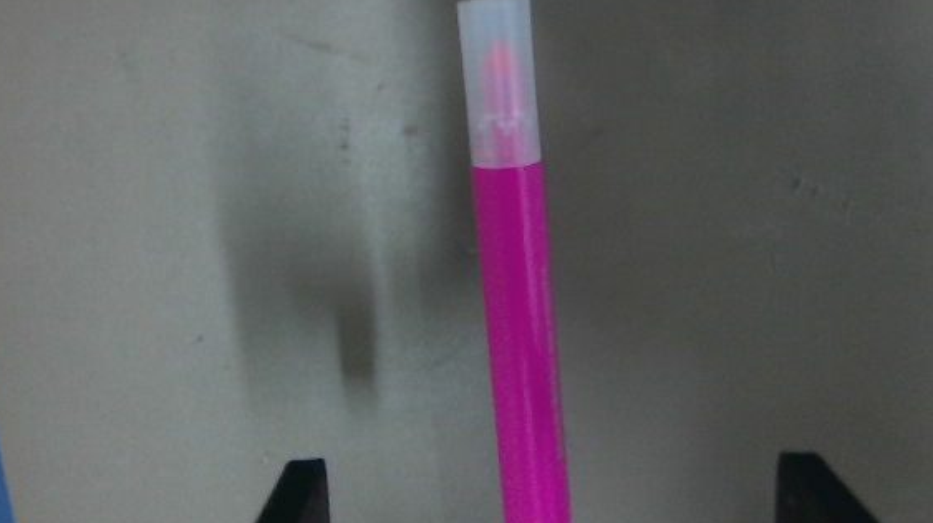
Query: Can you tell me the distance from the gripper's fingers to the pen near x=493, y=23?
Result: 9.6 centimetres
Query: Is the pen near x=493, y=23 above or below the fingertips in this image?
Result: above
